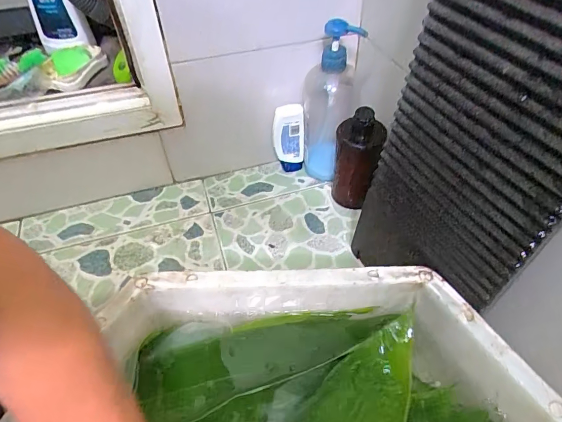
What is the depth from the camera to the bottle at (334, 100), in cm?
61.2
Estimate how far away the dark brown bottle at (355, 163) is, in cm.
60.2
